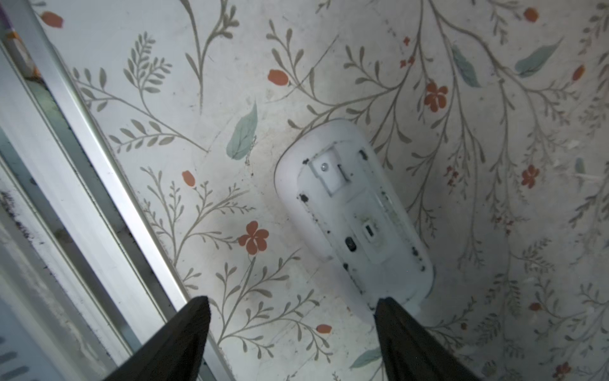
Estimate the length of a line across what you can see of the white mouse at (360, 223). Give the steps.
Physical span: about 5.1 cm
Edges: (310, 250), (401, 201)
Apparent span = sqrt((401 - 310)^2 + (250 - 201)^2) = 103 px
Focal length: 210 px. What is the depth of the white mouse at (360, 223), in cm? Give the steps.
Depth = focal length * physical span / apparent span = 210 * 5.1 / 103 = 10.4 cm
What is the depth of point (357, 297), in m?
0.114
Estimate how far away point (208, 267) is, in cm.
13.1
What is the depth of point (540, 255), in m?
0.157
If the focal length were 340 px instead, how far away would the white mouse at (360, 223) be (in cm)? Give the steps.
Depth = focal length * physical span / apparent span = 340 * 5.1 / 103 = 16.8 cm
